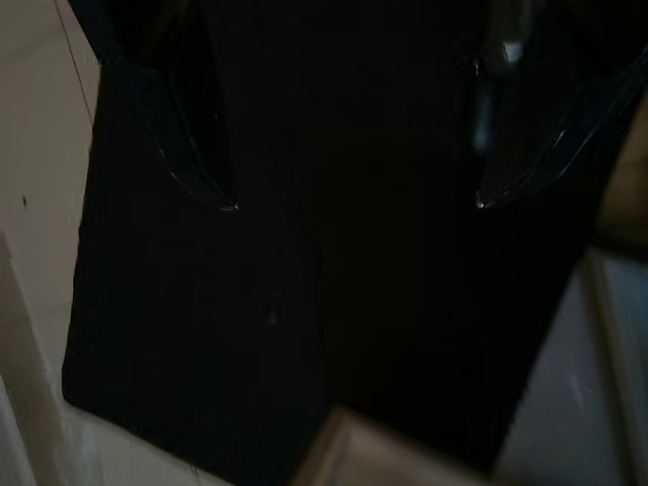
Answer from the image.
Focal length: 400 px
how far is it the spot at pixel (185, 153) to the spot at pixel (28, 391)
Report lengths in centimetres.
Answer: Approximately 109.6 cm
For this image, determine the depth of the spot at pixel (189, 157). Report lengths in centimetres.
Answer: Approximately 8.1 cm
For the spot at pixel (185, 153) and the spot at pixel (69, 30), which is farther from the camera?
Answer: The spot at pixel (69, 30)
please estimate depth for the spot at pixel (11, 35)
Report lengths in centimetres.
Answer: Approximately 83.7 cm
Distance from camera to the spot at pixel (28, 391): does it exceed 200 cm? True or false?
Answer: False
